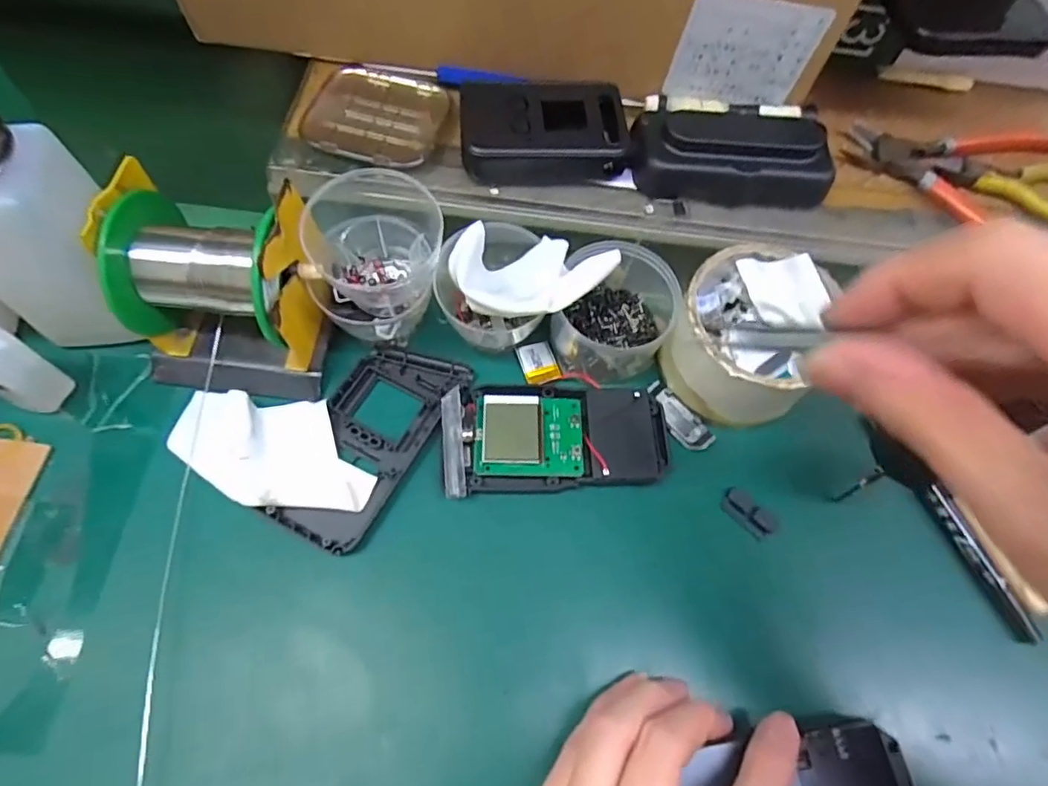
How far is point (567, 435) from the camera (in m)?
0.294
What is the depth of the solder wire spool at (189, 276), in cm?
28.9
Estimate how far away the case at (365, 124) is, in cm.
31.9
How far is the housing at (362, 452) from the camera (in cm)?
30.0
